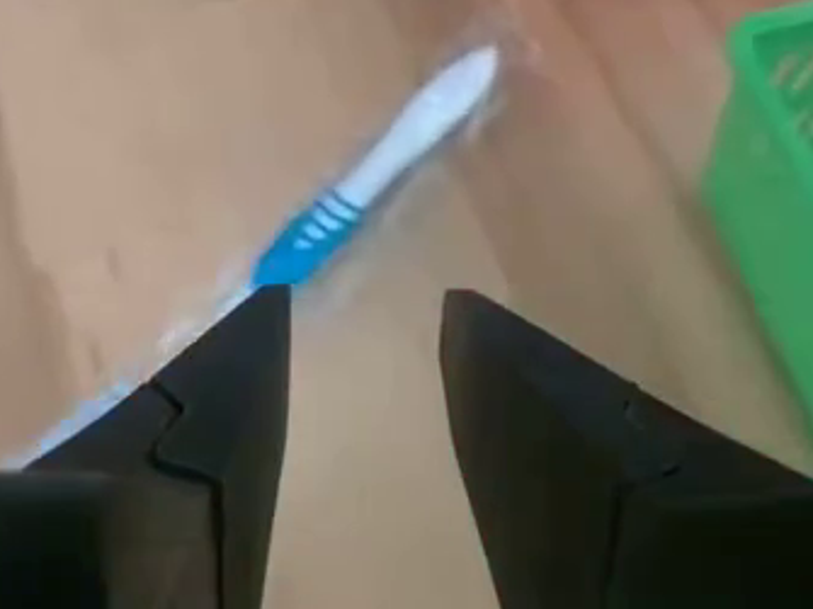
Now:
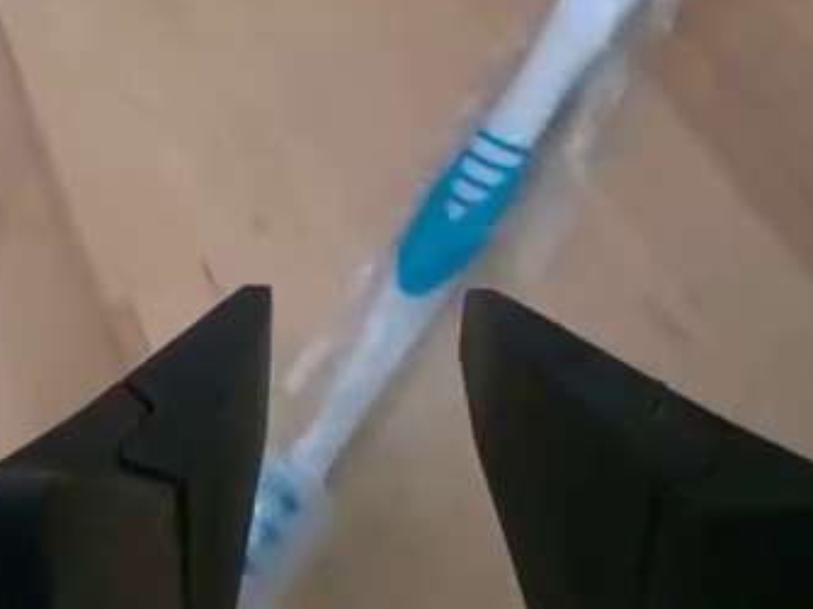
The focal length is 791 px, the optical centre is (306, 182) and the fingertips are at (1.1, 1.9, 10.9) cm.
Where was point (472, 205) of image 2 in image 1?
[313, 241]
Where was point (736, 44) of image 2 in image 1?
[519, 162]
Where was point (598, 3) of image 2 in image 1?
[432, 115]
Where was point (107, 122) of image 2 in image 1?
[57, 126]
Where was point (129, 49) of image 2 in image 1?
[84, 73]
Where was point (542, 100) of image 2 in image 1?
[379, 178]
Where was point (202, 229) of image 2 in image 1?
[118, 223]
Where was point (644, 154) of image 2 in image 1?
[440, 227]
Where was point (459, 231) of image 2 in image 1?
[302, 257]
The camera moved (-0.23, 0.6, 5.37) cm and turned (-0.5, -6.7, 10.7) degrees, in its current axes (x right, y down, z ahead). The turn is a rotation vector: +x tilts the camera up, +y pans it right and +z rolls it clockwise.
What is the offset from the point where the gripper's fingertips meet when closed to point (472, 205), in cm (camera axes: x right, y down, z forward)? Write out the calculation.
Match in image 1: (313, 241)
Lens distortion: small
With the camera's turn undone = (313, 241) rotated by (0.5, 6.7, -10.7) degrees = (416, 224)
Disparity in x = 416 − 472 = -56 px
Pixels from centre = 416 − 306 = 110 px
Depth = (focal length × move right − pixels from centre × move ahead) ÷ disparity = (791 × (-0.23) − 110 × 5.37) ÷ (-56) = (-181.93 − 590.7) ÷ (-56) = -772.63 ÷ (-56) = 13.8 cm
Right of the camera = (x − centre x) × depth ÷ focal length = (472 − 306) × 13.8 ÷ 791 = 2.9 cm
Down from the camera = (y − centre y) × depth ÷ focal length = (205 − 182) × 13.8 ÷ 791 = 0.4 cm
Offset = (right, down, depth) − fingertips = (2.9, 0.4, 13.8) − (1.1, 1.9, 10.9) = (1.8, -1.5, 2.9) cm
Between the fingers? no
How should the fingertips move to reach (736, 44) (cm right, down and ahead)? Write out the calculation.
Match in image 1: (519, 162)
Lens distortion: small
With the camera's turn undone = (519, 162) rotated by (0.5, 6.7, -10.7) degrees = (613, 105)
Disparity in x = 613 − 736 = -123 px
Pixels from centre = 613 − 306 = 307 px
Depth = (focal length × move right − pixels from centre × move ahead) ÷ disparity = (791 × (-0.23) − 307 × 5.37) ÷ (-123) = (-181.93 − 1648.59) ÷ (-123) = -1830.52 ÷ (-123) = 14.9 cm
Right of the camera = (x − centre x) × depth ÷ focal length = (736 − 306) × 14.9 ÷ 791 = 8.1 cm
Down from the camera = (y − centre y) × depth ÷ focal length = (44 − 182) × 14.9 ÷ 791 = -2.6 cm
Offset = (right, down, depth) − fingertips = (8.1, -2.6, 14.9) − (1.1, 1.9, 10.9) = (7.0, -4.5, 4.0) cm
Between the fingers? no
